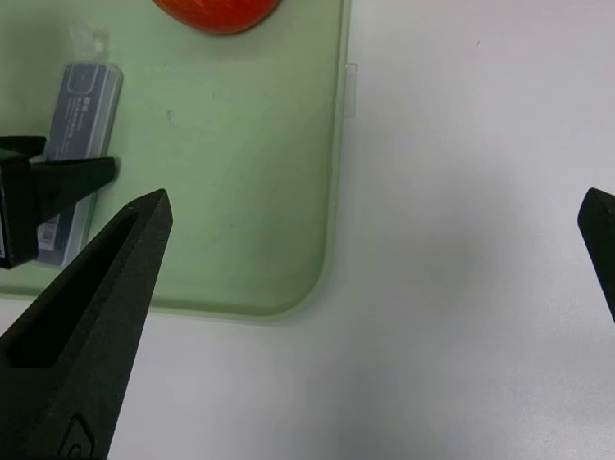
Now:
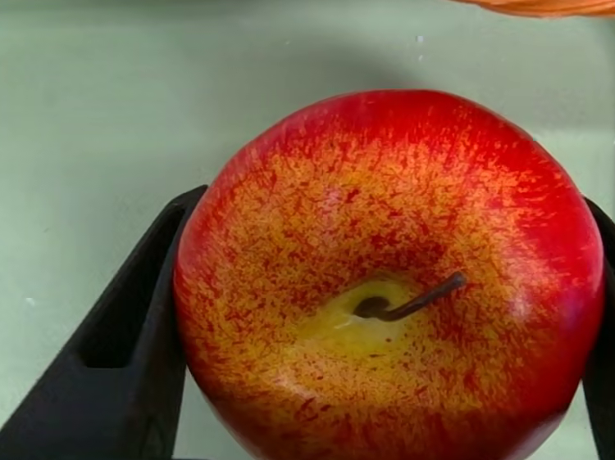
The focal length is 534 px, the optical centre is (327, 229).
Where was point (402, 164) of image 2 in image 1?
out of view
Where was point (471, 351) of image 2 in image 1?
out of view
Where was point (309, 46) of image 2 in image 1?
out of view
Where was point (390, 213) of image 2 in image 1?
out of view
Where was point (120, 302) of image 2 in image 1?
on the gripper
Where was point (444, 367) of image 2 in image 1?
out of view
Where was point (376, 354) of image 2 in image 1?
out of view
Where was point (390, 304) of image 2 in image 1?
out of view
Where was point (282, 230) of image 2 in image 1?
out of view
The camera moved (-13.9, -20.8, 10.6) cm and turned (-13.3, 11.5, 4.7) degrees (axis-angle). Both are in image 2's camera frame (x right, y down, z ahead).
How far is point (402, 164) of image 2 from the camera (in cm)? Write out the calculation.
In image 1: out of view, so can't triangulate
Depth ~ 7.5 cm
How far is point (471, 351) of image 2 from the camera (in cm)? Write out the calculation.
In image 1: out of view, so can't triangulate
Depth ~ 7.6 cm
